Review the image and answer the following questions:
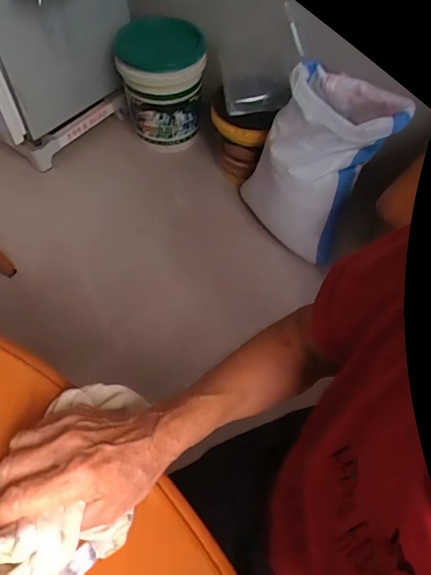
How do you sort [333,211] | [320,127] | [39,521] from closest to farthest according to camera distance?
[39,521]
[320,127]
[333,211]

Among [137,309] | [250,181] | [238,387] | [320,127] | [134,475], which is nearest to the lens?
[134,475]

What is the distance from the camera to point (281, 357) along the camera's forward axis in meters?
0.41

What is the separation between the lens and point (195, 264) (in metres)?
1.61

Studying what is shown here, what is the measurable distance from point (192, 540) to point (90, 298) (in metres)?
1.27

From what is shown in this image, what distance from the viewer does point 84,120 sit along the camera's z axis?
1.57 m

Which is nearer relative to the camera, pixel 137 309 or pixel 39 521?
pixel 39 521

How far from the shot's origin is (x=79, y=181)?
59.63 inches

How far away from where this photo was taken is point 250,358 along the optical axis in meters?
0.40

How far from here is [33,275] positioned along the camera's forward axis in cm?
145.1

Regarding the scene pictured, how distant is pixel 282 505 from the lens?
0.48 meters

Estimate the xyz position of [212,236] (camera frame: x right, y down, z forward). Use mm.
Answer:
(-11, -184, 1582)

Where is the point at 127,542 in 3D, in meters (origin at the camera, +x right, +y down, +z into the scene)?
(-0.065, 0.189, 0.325)

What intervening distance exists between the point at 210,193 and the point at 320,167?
1.664 ft

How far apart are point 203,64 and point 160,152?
356 millimetres

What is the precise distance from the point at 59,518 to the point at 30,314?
1.30 meters

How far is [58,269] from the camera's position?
149.7cm

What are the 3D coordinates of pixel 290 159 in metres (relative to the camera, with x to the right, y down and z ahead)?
(0.192, -0.329, 1.132)

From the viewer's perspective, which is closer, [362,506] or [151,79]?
[362,506]

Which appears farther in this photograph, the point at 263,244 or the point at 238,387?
the point at 263,244

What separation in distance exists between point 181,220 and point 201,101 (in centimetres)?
40.4

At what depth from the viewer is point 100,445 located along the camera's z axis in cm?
30.7

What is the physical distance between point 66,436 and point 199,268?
1.32m
